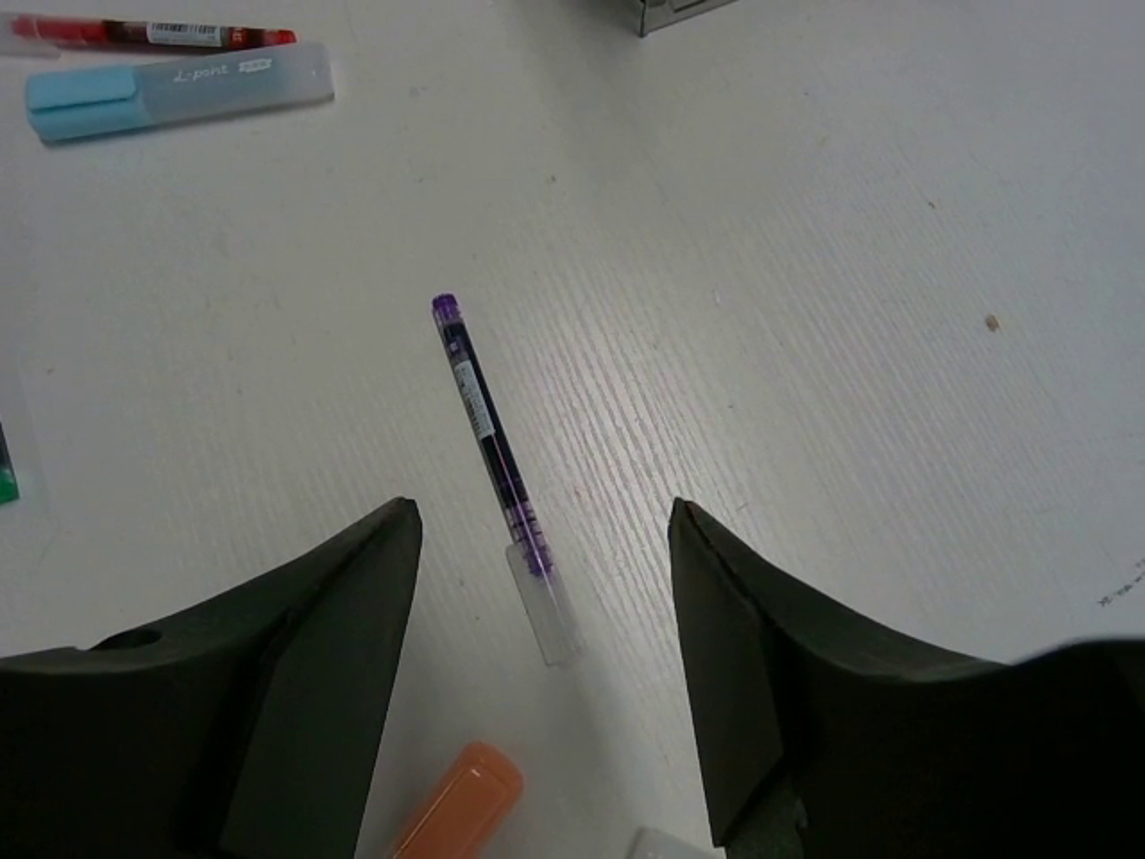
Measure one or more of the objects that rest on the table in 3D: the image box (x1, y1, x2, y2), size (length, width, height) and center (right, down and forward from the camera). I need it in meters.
1. light blue highlighter: [25, 43, 335, 141]; [0.114, 0.023, 0.016]; [-0.155, -0.135, 0.282] m

